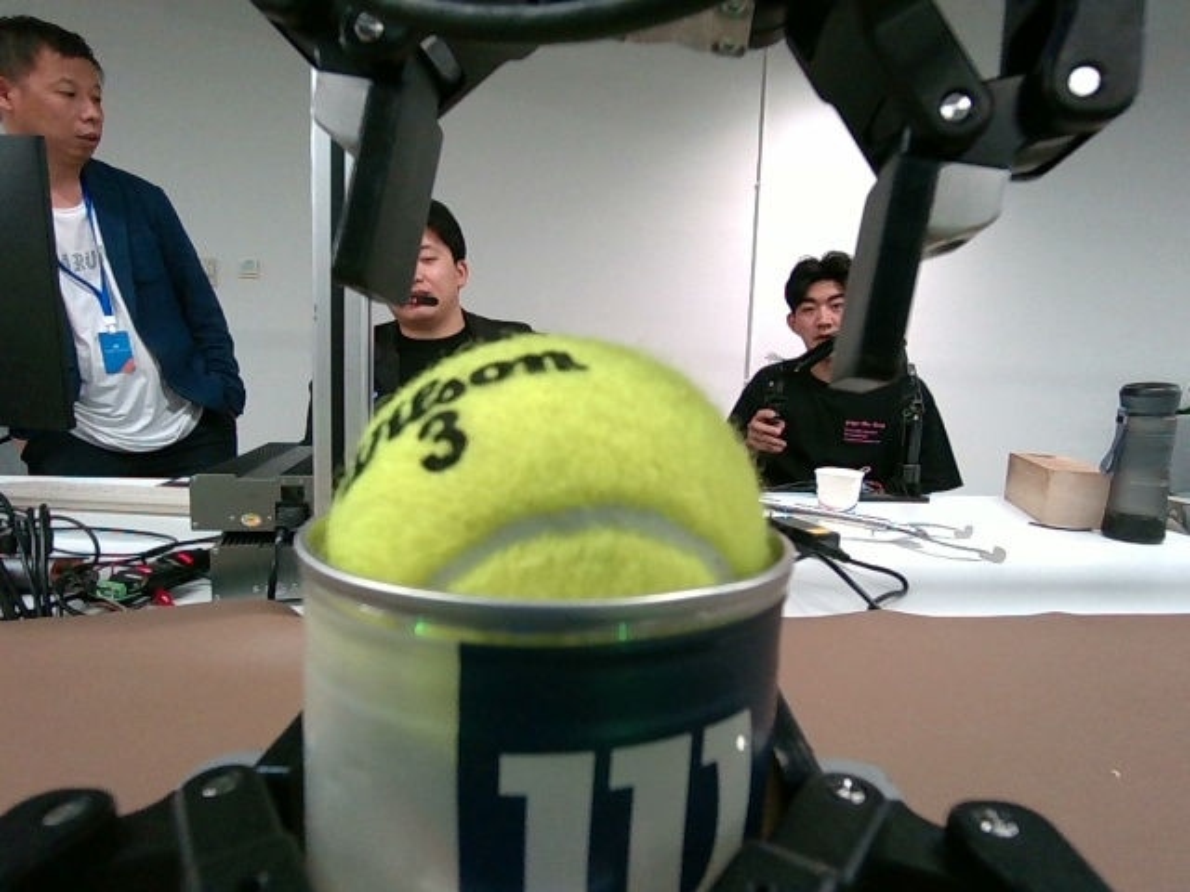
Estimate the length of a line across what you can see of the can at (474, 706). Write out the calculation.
Physical size ≈ 6.6 cm
Endpoints: (305, 706), (776, 706)
Apparent size = 776 - 305 = 471 px
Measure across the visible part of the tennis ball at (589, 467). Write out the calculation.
Physical size ≈ 6.3 cm
Endpoints: (348, 467), (752, 467)
Apparent size = 752 - 348 = 404 px
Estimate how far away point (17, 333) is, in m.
0.82
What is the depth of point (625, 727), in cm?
8.5
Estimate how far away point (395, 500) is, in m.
0.10
